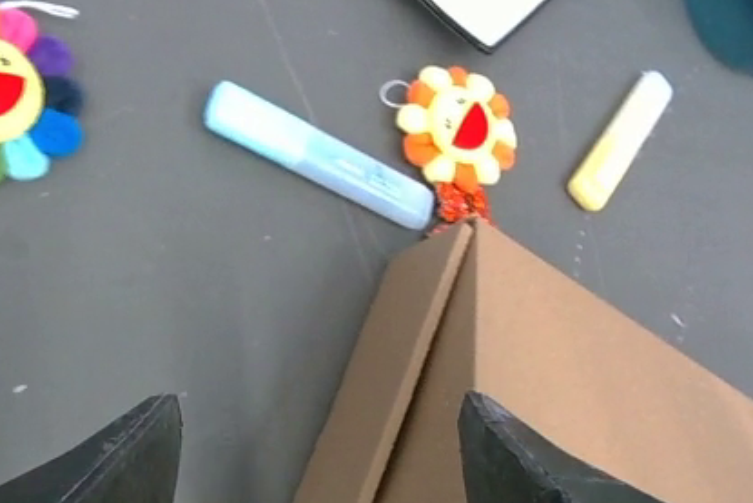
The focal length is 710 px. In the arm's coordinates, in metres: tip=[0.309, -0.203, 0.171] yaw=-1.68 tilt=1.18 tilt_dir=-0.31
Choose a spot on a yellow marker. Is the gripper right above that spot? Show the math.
Yellow marker: pixel (606, 164)
Going straight down, the gripper lands at: (152, 458)
Error right in the image ≈ 0.245 m
Error up in the image ≈ 0.172 m
Image right, in the arm's axes = (cos(yaw), sin(yaw)) = (cos(-1.68), sin(-1.68)) = (-0.109, -0.994)
Image up, in the arm's axes = (-sin(yaw), cos(yaw)) = (0.994, -0.109)
Move = error right × image right + error up × image up = 0.245 × (-0.109, -0.994) + 0.172 × (0.994, -0.109) = (0.144, -0.262) m
New position = tip + move = (0.309, -0.203) + (0.144, -0.262) = (0.453, -0.465) m
Length of the move = √(0.144² + (-0.262)²) = 0.299 m
Lined up (within 0.02 m)? 0.299 ≥ 0.02, so no
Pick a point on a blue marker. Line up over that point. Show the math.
Blue marker: pixel (236, 115)
Going straight down, the gripper lands at: (152, 458)
Error right in the image ≈ 0.022 m
Error up in the image ≈ 0.145 m
Image right, in the arm's axes = (cos(yaw), sin(yaw)) = (cos(-1.68), sin(-1.68)) = (-0.109, -0.994)
Image up, in the arm's axes = (-sin(yaw), cos(yaw)) = (0.994, -0.109)
Move = error right × image right + error up × image up = 0.022 × (-0.109, -0.994) + 0.145 × (0.994, -0.109) = (0.142, -0.038) m
New position = tip + move = (0.309, -0.203) + (0.142, -0.038) = (0.451, -0.241) m
Length of the move = √(0.142² + (-0.038)²) = 0.147 m
Lined up already (within 0.02 m)? 0.147 ≥ 0.02, so no
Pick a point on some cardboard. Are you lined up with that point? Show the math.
Cardboard: pixel (563, 373)
Going straight down, the gripper lands at: (152, 458)
Error right in the image ≈ 0.136 m
Error up in the image ≈ 0.031 m
Image right, in the arm's axes = (cos(yaw), sin(yaw)) = (cos(-1.68), sin(-1.68)) = (-0.109, -0.994)
Image up, in the arm's axes = (-sin(yaw), cos(yaw)) = (0.994, -0.109)
Move = error right × image right + error up × image up = 0.136 × (-0.109, -0.994) + 0.031 × (0.994, -0.109) = (0.016, -0.139) m
New position = tip + move = (0.309, -0.203) + (0.016, -0.139) = (0.325, -0.342) m
Length of the move = √(0.016² + (-0.139)²) = 0.140 m
Lined up (within 0.02 m)? 0.140 ≥ 0.02, so no
